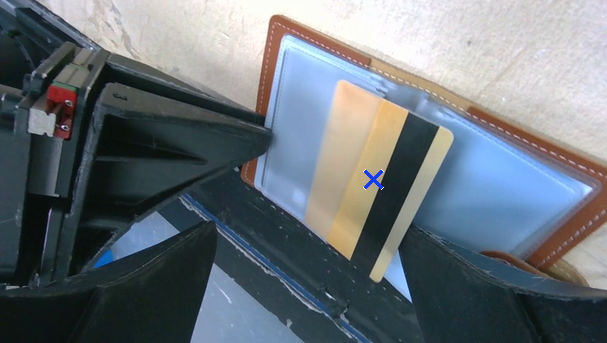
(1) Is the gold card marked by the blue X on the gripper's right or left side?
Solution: right
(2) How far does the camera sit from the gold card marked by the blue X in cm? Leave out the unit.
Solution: 13.6
